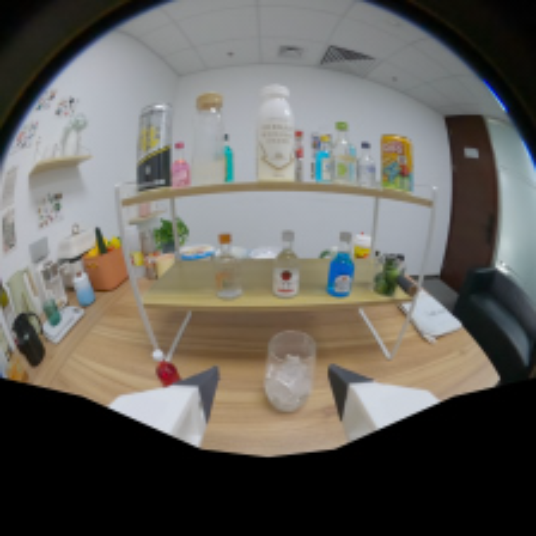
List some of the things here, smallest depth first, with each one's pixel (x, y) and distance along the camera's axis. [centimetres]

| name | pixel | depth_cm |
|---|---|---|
| white bottle | [276, 120] | 21.3 |
| black beverage can | [154, 149] | 22.0 |
| glass jar with lid | [209, 130] | 22.1 |
| yellow beverage can | [396, 151] | 22.1 |
| clear glass liquor bottle | [343, 159] | 23.5 |
| clear glass liquor bottle | [226, 266] | 29.3 |
| clear glass liquor bottle | [285, 266] | 29.5 |
| clear glass with ice | [290, 352] | 29.7 |
| blue liquor bottle | [340, 281] | 30.1 |
| white bottle | [367, 166] | 32.3 |
| small pink bottle | [180, 168] | 33.5 |
| two-tier wooden shelf rack | [187, 285] | 35.7 |
| orange planter box | [106, 271] | 60.4 |

